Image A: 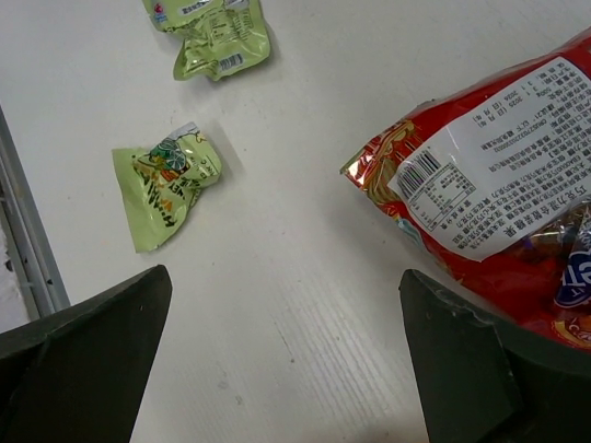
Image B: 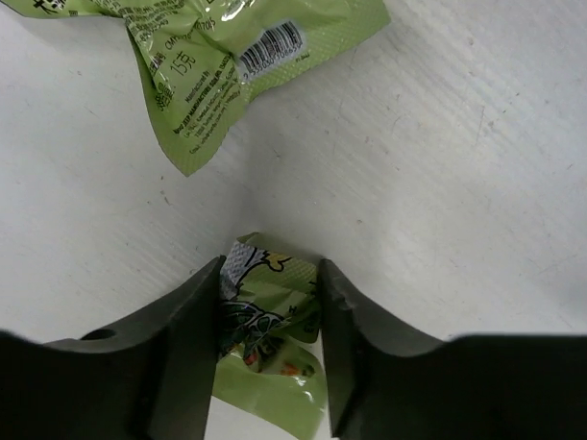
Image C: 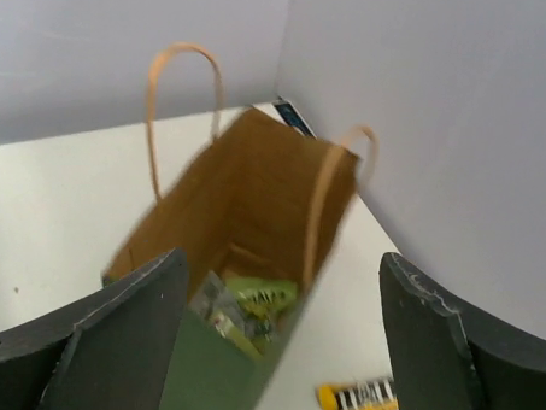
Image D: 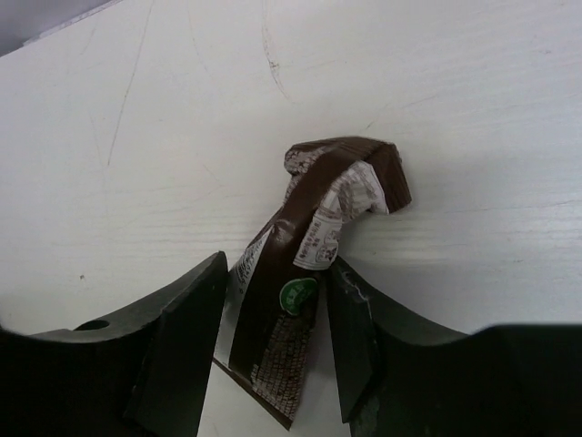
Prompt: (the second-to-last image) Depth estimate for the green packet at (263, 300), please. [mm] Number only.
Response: 583

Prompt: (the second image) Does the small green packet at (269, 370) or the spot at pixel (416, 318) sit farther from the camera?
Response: spot at pixel (416, 318)

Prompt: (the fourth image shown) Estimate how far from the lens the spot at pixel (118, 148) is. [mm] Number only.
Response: 211

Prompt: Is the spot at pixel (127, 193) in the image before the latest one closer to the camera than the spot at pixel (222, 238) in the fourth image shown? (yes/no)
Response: no

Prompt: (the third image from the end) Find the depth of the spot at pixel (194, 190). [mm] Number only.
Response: 143

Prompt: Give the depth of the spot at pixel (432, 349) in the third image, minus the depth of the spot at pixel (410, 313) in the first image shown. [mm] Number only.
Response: -46

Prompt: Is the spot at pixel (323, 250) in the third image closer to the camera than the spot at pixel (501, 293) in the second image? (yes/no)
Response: no

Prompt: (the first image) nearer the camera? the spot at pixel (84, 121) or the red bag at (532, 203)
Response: red bag at (532, 203)

